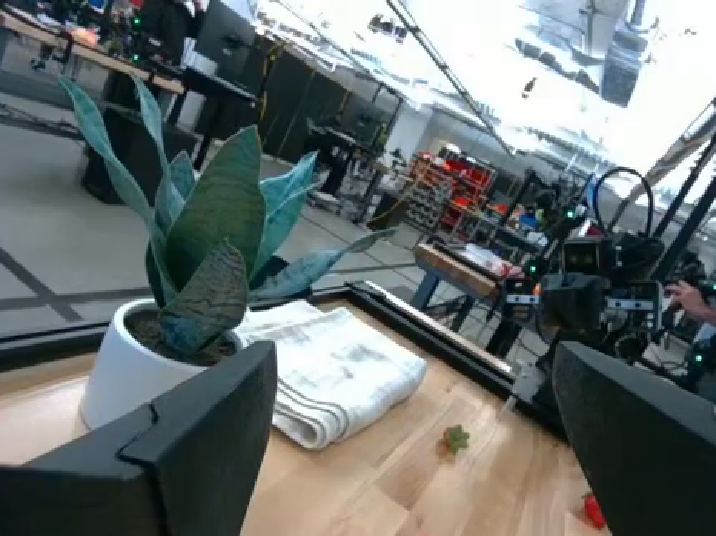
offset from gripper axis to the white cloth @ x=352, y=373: 0.043 metres to the left, then 0.223 metres down
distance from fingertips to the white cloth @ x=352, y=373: 0.439 metres
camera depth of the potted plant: 0.269 metres
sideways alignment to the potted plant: 0.097 metres to the left
